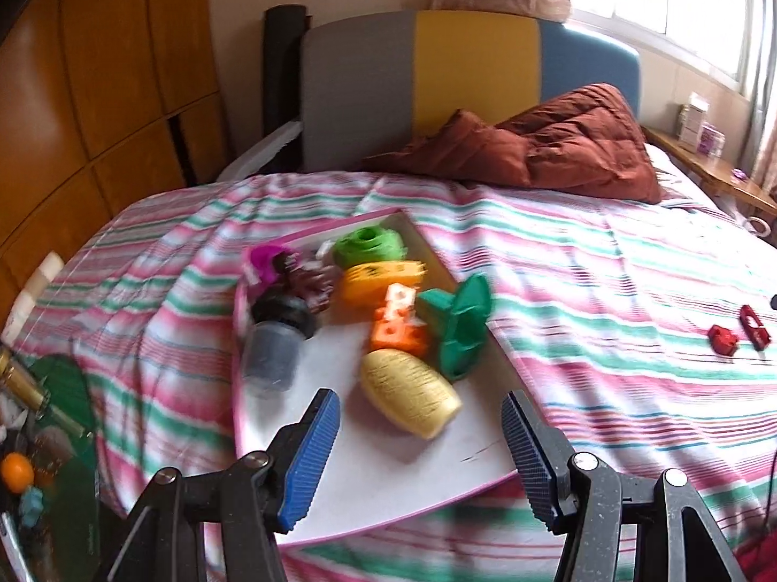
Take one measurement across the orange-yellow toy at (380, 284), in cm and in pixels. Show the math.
True span: about 6.9 cm
Opposite edges: (341, 287), (421, 281)
Span in the image = sqrt((421 - 341)^2 + (287 - 281)^2) = 80 px
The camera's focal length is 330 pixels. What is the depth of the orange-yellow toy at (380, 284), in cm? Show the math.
Distance from the camera = focal length * true span / span in the image = 330 * 6.9 / 80 = 28.5 cm
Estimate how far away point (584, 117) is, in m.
0.531
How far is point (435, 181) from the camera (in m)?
0.481
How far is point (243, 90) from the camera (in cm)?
102.4
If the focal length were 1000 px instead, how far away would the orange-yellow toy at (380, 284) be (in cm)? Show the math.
Distance from the camera = focal length * true span / span in the image = 1000 * 6.9 / 80 = 86.2 cm
